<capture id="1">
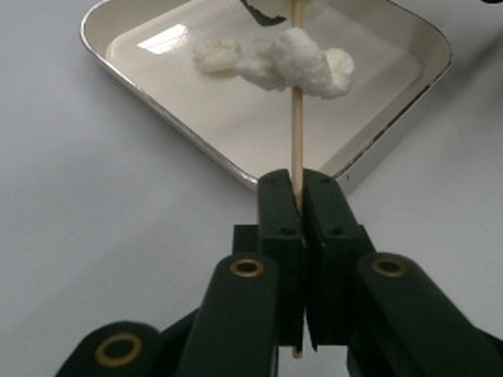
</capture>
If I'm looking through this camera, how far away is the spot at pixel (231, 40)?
Around 0.207 meters.
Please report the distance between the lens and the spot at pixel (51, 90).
Around 0.191 meters.
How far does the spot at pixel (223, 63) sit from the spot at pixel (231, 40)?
Around 0.019 meters.
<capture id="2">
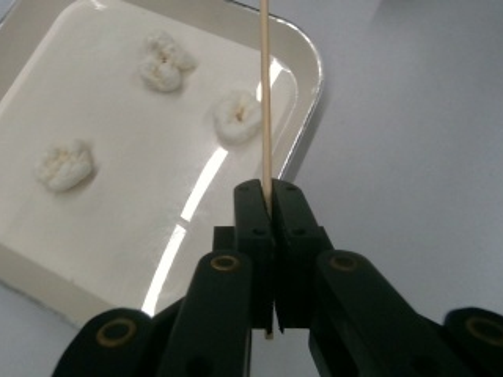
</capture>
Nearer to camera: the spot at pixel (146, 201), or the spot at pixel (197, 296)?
The spot at pixel (197, 296).
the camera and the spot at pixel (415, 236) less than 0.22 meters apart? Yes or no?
Yes.
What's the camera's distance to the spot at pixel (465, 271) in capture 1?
Around 0.159 meters.
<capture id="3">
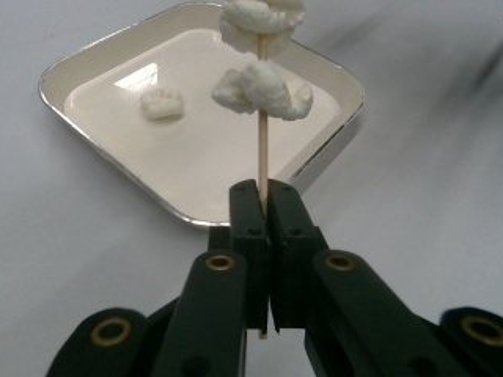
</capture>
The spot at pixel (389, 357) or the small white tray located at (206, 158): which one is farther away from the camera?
The small white tray located at (206, 158).
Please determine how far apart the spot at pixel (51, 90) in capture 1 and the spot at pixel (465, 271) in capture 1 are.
Around 0.200 meters.
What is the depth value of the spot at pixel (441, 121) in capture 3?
Around 0.237 meters.
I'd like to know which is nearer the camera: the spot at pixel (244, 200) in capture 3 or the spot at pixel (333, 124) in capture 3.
The spot at pixel (244, 200) in capture 3.
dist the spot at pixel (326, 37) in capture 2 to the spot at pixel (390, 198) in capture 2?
Around 0.085 meters.
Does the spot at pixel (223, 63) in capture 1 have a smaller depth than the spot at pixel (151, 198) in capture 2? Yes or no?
No.
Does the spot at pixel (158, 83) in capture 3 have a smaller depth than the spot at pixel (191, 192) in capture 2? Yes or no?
No.
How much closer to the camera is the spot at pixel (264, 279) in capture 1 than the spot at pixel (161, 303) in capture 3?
0.073 meters.
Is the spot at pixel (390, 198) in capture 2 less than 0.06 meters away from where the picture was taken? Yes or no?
No.
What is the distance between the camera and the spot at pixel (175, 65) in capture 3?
Around 0.229 meters.
